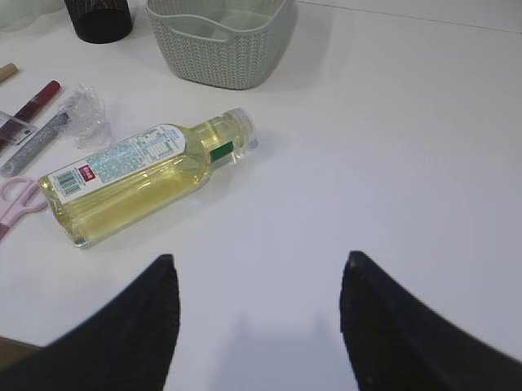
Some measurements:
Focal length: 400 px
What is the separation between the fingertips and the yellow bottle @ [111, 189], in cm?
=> 25.4
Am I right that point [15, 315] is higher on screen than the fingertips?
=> no
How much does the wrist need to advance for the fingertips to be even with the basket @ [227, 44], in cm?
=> 37.1
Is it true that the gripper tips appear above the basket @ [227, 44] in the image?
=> no
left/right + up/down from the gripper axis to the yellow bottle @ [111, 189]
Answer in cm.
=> left by 12.1 / down by 7.4
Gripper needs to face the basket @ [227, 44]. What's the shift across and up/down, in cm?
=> left by 2.8 / up by 2.6
